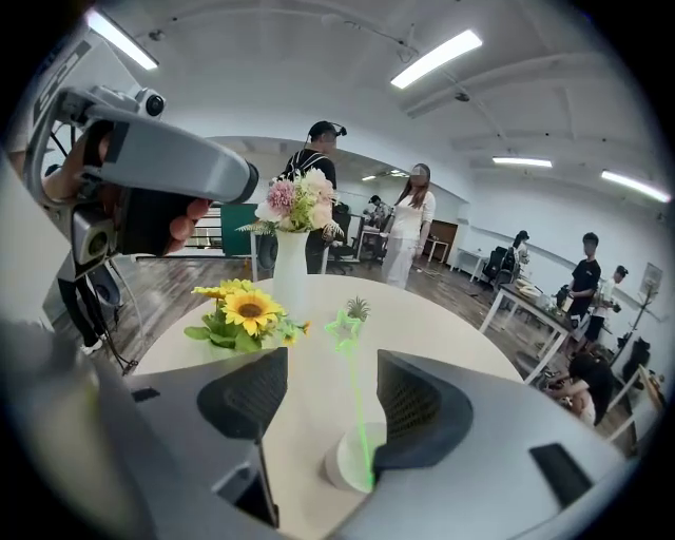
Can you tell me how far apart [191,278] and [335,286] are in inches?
94.42

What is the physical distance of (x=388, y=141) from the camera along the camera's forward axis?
2.396 metres

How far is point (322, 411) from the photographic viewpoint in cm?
21.6

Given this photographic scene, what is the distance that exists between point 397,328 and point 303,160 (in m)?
1.227

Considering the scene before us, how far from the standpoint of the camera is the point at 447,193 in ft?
11.723

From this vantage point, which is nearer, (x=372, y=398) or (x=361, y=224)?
(x=372, y=398)

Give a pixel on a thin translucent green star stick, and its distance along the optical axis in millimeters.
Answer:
(357, 401), 240 millimeters

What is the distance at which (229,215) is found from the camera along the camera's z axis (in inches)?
83.63

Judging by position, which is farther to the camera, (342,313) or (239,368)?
(342,313)

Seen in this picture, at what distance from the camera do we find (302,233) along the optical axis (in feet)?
1.129

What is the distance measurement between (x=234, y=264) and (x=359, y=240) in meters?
2.331

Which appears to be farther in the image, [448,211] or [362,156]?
[448,211]

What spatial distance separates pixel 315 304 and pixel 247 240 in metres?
2.378

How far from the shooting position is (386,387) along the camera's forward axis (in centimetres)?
9.1

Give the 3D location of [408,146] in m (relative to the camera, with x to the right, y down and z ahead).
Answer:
(1.469, -2.497, 2.504)

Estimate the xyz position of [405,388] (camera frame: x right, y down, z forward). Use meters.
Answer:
(0.039, 0.065, 0.072)

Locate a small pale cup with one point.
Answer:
(346, 462)

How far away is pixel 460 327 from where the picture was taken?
0.476 meters

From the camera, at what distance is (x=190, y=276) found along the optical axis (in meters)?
1.888
